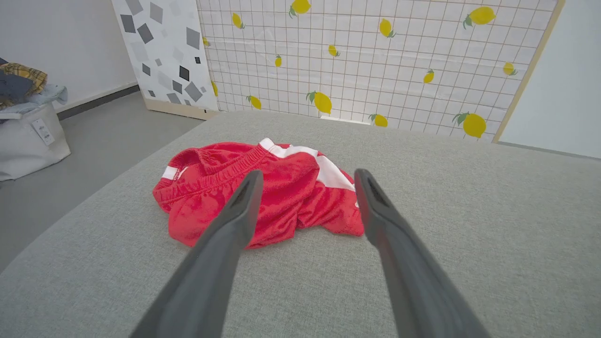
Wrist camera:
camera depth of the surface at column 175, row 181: 26.0cm.
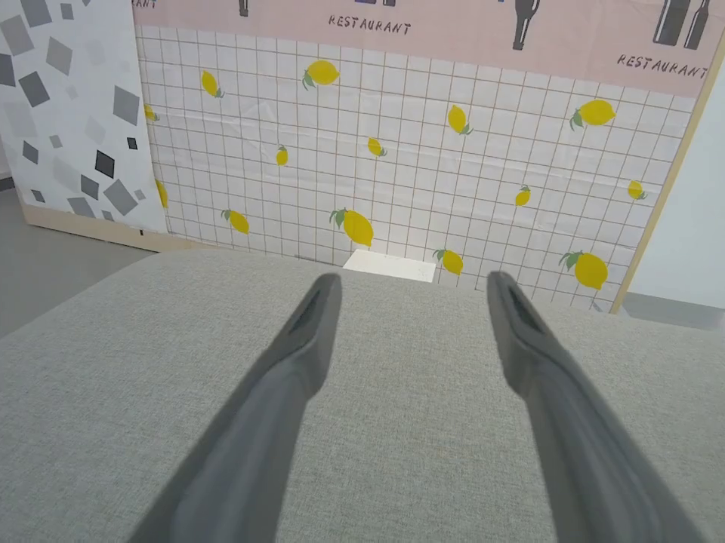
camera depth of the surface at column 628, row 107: 63.6cm.
